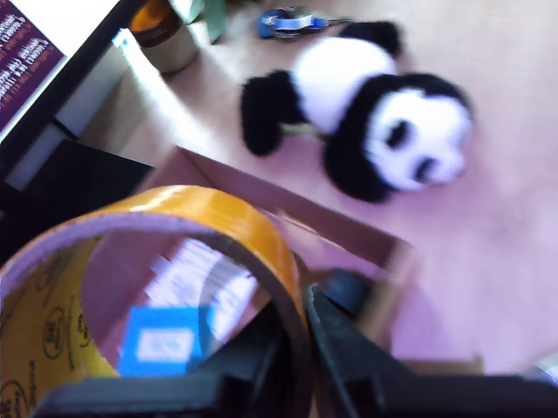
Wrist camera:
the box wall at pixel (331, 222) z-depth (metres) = 0.27
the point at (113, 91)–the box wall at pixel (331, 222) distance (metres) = 0.38
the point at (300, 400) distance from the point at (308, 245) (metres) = 0.22
